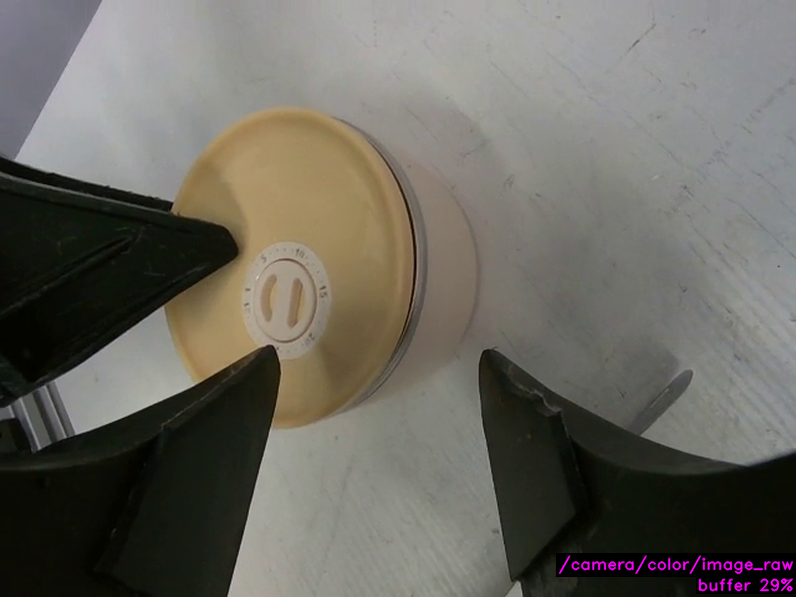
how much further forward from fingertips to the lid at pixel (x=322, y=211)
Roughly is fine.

5 centimeters

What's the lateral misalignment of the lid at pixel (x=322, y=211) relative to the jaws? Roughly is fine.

2 centimeters to the left

